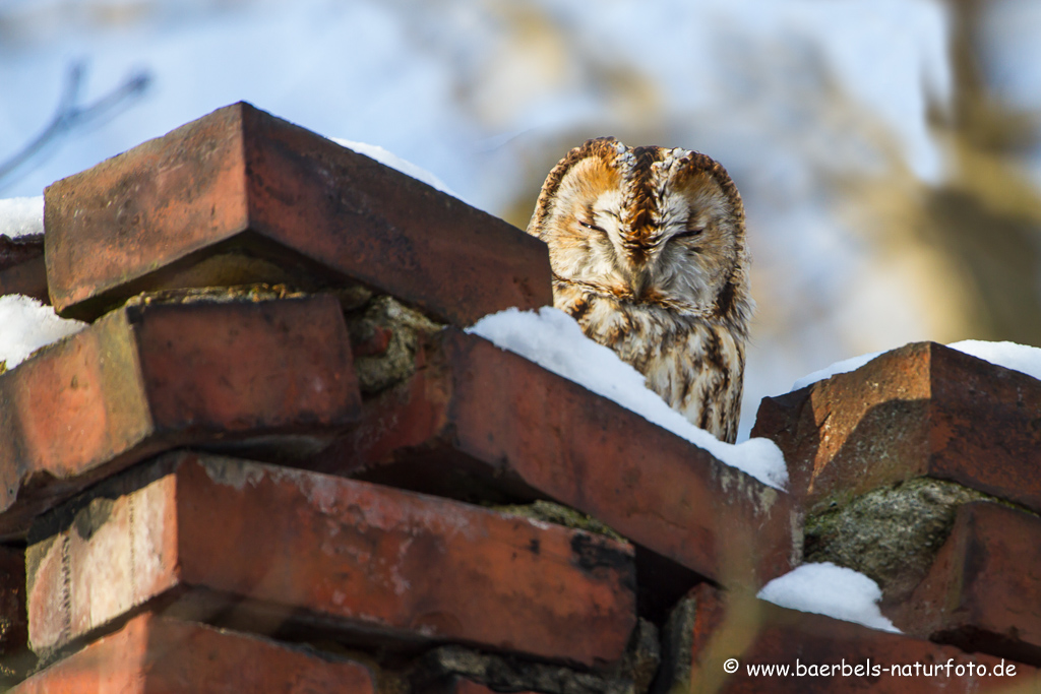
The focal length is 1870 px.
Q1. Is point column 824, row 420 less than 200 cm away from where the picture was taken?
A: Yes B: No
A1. A

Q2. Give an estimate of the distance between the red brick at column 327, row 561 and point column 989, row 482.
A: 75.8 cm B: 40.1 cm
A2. B

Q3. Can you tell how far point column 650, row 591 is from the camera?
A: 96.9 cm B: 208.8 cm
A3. A

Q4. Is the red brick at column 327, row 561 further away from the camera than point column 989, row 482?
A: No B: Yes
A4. A

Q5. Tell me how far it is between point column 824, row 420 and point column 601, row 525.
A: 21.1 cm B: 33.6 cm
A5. A

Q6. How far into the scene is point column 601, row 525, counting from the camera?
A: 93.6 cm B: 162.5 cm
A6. A

